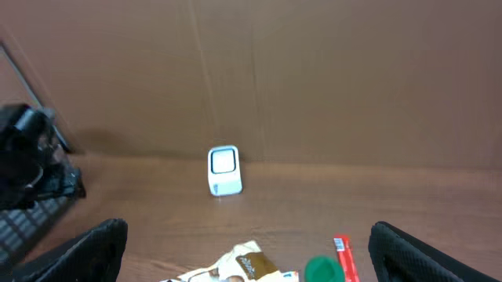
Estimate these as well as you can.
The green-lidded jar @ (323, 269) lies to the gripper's right.
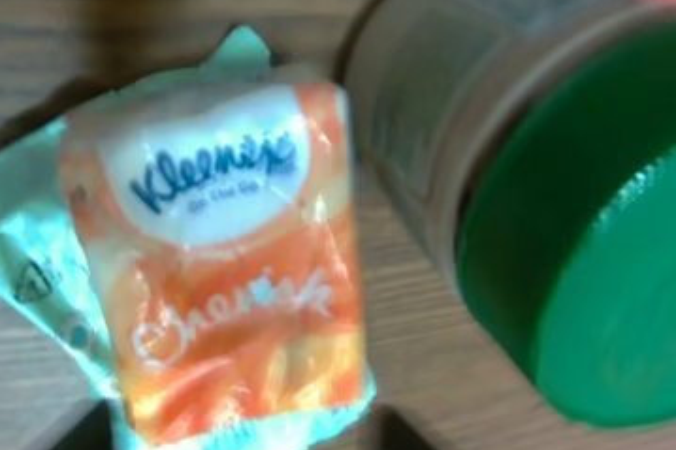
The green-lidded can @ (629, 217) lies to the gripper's right.
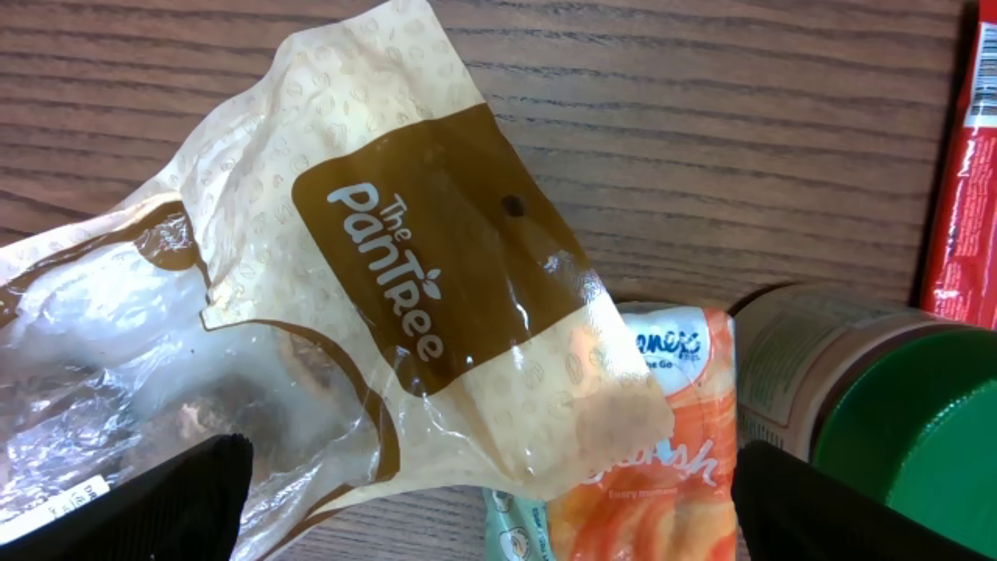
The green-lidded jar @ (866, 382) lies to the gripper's right.
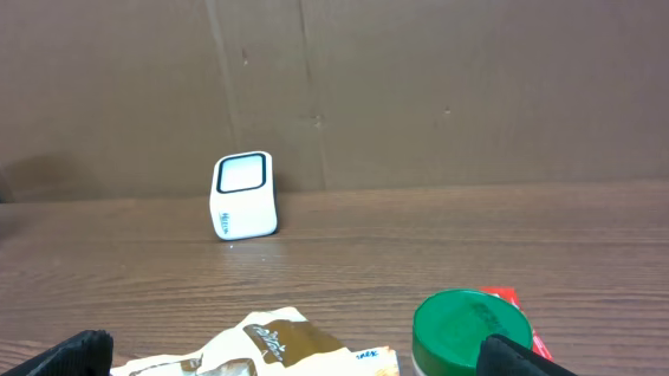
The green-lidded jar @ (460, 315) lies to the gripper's right.
